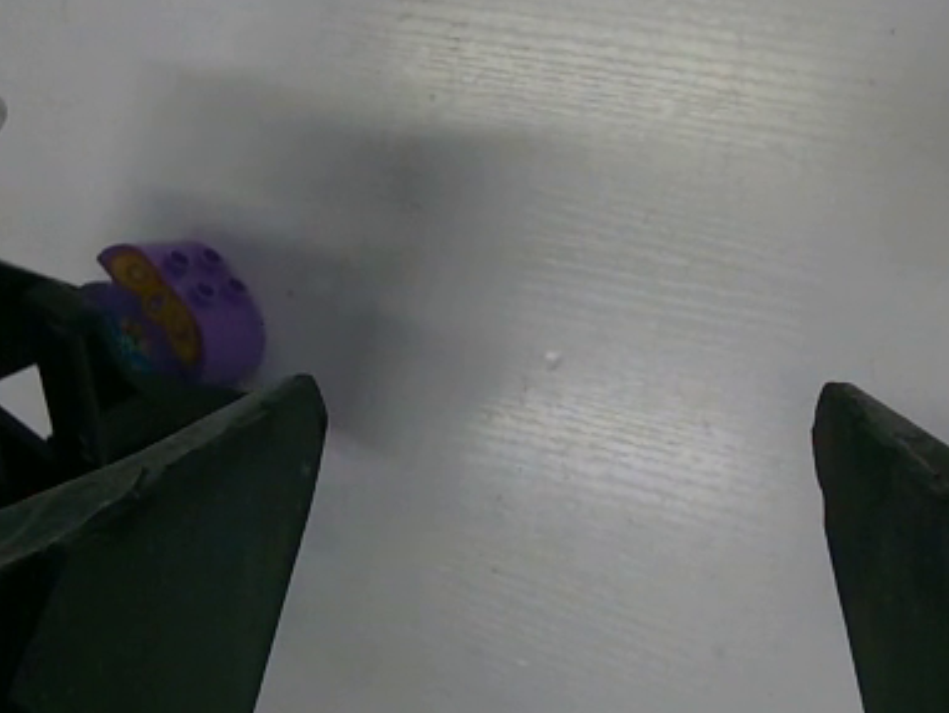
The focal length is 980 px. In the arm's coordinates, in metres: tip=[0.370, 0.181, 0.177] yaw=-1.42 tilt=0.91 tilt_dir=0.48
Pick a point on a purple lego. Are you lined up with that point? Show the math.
Purple lego: at (185, 316)
Where the gripper would land if lowered vertically: (790, 323)
Offset right in the picture ≈ -0.204 m
Offset up in the picture ≈ -0.001 m
Picture right, in the arm's axes = (cos(yaw), sin(yaw)) = (cos(-1.42), sin(-1.42)) = (0.150, -0.989)
Picture up, in the arm's axes = (-sin(yaw), cos(yaw)) = (0.989, 0.150)
Move = offset right · picture right + offset up · picture up = -0.204 · (0.150, -0.989) + (-0.001) · (0.989, 0.150) = (-0.032, 0.202) m
Goal = tip + move = (0.370, 0.181) + (-0.032, 0.202) = (0.338, 0.383) m
Distance to move = √((-0.032)² + 0.202²) = 0.205 m
Lined up (within 0.02 m)? 0.205 ≥ 0.02, so no
